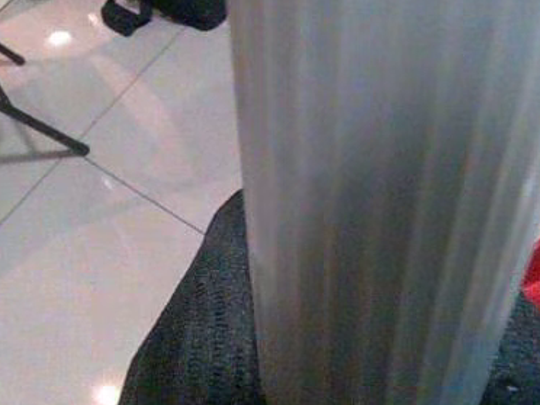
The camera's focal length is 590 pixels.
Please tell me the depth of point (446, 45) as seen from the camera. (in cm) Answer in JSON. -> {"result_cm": 4.9}
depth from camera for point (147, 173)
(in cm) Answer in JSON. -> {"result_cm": 109.5}
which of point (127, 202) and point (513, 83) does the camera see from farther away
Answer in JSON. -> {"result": "point (127, 202)"}
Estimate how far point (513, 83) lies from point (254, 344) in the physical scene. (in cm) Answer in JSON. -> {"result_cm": 3.6}
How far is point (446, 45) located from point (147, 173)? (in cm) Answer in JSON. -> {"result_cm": 107.5}
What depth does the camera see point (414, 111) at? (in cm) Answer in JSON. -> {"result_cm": 5.1}
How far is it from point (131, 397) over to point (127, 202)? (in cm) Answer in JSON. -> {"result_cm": 104.0}
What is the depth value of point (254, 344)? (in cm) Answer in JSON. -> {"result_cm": 6.2}
